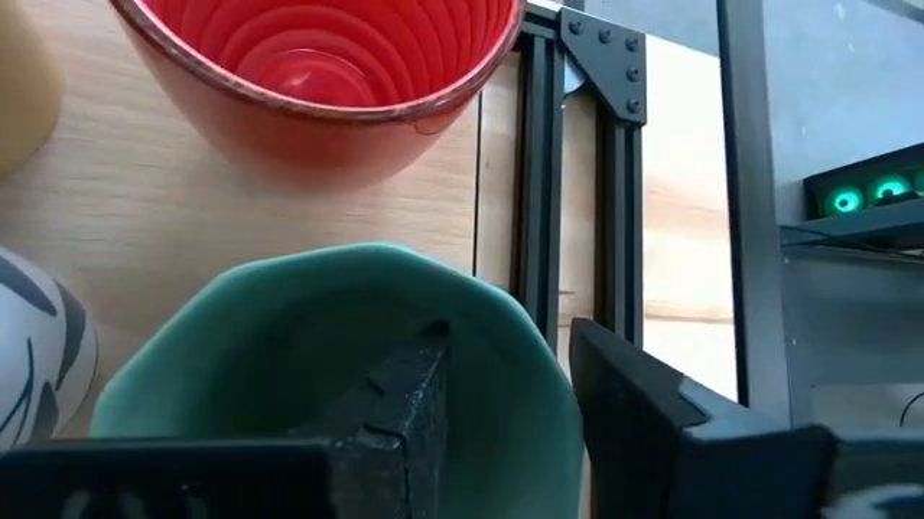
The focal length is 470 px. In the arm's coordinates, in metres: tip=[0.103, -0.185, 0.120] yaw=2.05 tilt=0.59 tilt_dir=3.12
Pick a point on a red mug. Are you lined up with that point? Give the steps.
Red mug: at (322, 87)
Going straight down, the gripper lands at: (515, 340)
Gap right in the image: about -0.048 m
Gap up in the image: about 0.097 m
Image right, in the arm's axes = (cos(yaw), sin(yaw)) = (cos(2.05), sin(2.05)) = (-0.461, 0.887)
Image up, in the arm's axes = (-sin(yaw), cos(yaw)) = (-0.887, -0.461)
Move = gap right * image right + gap up * image up = -0.048 * (-0.461, 0.887) + 0.097 * (-0.887, -0.461) = (-0.064, -0.087) m
New position = tip + move = (0.103, -0.185) + (-0.064, -0.087) = (0.039, -0.272) m
Length of the move = sqrt((-0.064)^2 + (-0.087)^2) = 0.108 m
Lined up (within 0.02 m)? 0.108 >= 0.02, so no
